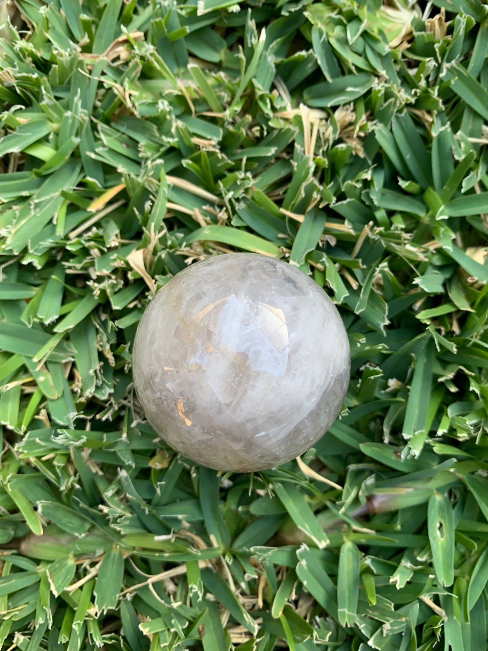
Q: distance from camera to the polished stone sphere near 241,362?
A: ~18.1 cm.
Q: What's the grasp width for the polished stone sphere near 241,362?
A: ~6.0 cm.
